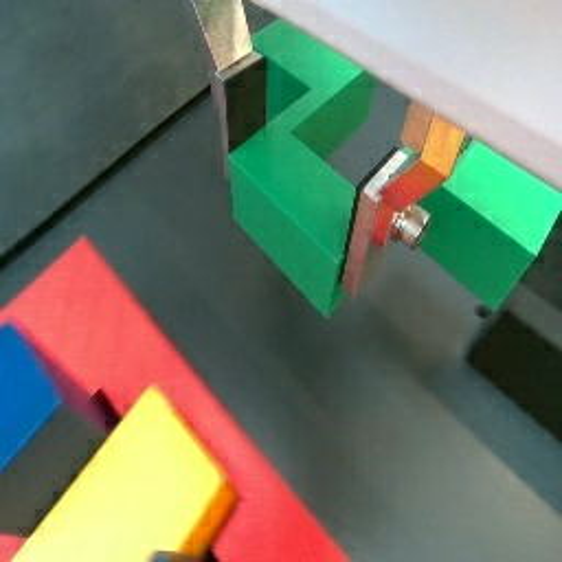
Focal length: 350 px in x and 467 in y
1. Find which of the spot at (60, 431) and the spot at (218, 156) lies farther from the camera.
spot at (218, 156)
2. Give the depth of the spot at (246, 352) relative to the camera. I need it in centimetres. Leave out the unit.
21.5
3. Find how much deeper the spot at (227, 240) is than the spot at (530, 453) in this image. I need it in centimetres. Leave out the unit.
6.7
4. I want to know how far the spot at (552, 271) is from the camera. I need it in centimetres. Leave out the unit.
21.3
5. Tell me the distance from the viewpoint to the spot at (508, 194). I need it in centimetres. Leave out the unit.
15.8
